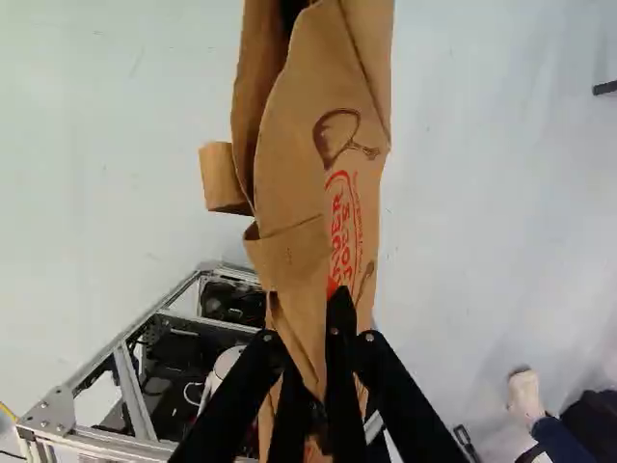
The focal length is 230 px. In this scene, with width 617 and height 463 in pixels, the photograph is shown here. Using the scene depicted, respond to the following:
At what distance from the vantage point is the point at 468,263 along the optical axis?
0.81m

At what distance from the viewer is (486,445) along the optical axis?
1.09 m

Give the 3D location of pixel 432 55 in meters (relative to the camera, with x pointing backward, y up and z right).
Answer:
(-0.621, 0.507, 0.313)

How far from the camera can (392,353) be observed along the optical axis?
117mm

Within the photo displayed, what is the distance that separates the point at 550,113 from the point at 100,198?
1.40 meters

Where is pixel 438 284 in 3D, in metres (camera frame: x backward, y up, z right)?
(-0.828, -0.156, 0.432)

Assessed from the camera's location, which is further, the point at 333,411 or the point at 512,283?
the point at 512,283

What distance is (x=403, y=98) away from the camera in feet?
2.14

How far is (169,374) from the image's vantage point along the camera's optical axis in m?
0.43

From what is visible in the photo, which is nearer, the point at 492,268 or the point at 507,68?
the point at 507,68

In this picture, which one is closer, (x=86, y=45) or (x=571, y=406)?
(x=86, y=45)

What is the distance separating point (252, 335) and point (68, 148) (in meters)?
0.80

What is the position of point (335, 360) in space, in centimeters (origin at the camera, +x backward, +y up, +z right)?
(-11.2, -5.8, 0.8)

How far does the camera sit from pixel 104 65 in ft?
2.01

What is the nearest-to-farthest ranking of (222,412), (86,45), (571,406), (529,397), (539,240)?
1. (222,412)
2. (86,45)
3. (539,240)
4. (529,397)
5. (571,406)

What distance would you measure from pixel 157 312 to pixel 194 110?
0.55m

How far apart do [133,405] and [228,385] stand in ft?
1.11

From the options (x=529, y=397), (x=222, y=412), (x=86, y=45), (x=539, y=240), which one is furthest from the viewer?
(x=529, y=397)

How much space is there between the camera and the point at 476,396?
3.252ft

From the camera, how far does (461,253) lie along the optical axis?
79.3 cm

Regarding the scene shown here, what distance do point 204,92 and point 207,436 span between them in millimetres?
793

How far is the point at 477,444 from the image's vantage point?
1.08m

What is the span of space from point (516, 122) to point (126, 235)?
1268 mm
